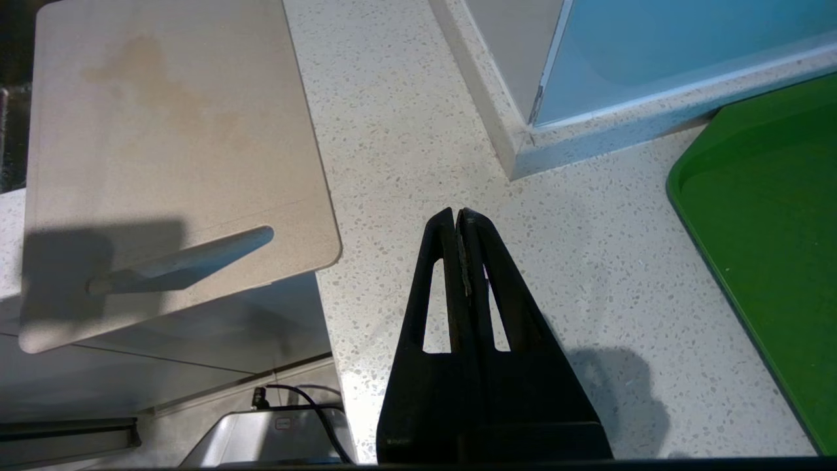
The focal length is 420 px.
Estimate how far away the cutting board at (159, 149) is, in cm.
36.8
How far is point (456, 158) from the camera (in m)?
0.345
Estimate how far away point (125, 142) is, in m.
0.369
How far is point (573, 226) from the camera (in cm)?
31.8
